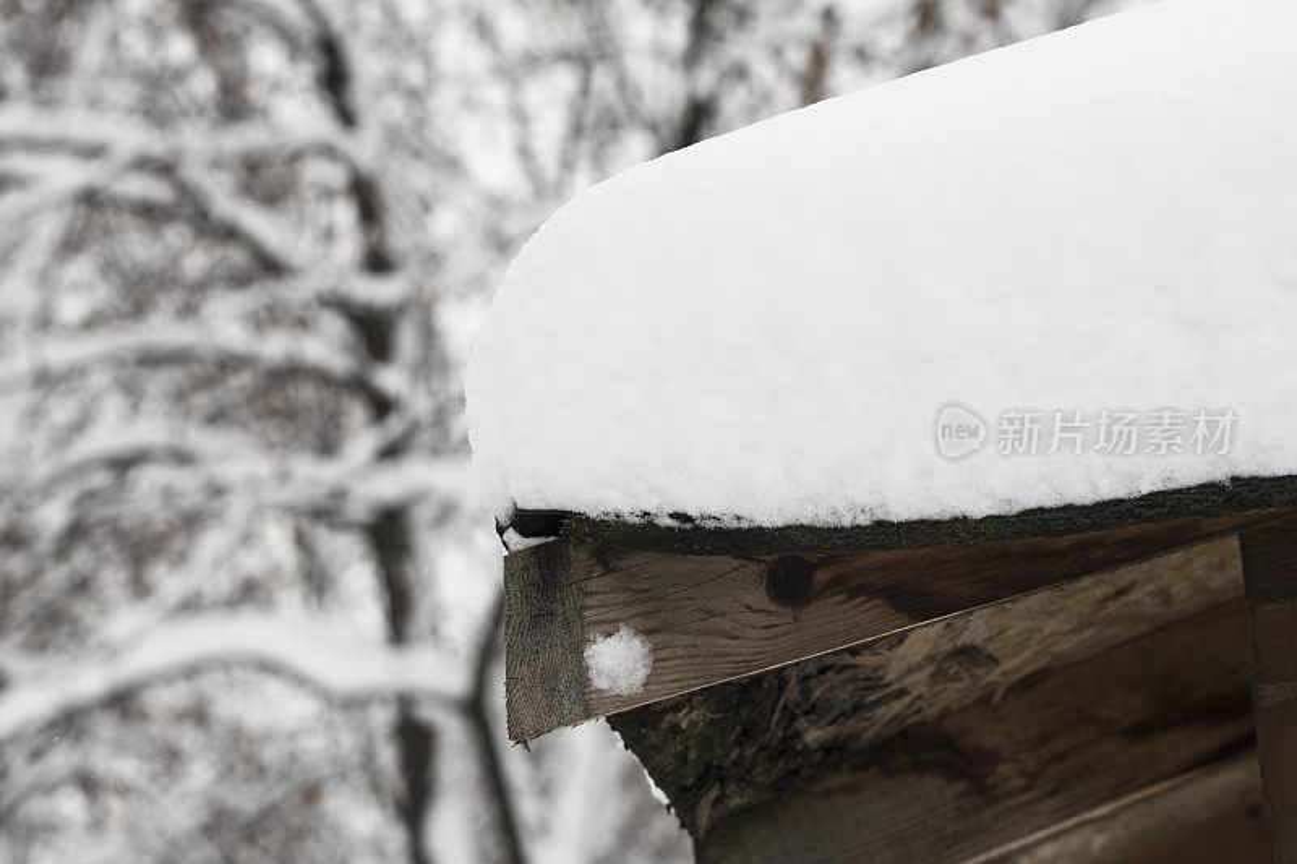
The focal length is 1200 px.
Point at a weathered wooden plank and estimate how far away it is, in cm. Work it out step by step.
Position in the image: (766, 605)
Opposite edges: (506, 644), (1265, 514)
Span in the image = sqrt((1265 - 506)^2 + (644 - 514)^2) = 770 px
Actual span: about 52.0 cm
Depth = focal length * actual span / span in the image = 1200 * 52.0 / 770 = 81.0 cm
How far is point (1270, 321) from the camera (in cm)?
68.4
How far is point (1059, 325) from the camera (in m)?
0.707
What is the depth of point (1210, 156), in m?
0.725
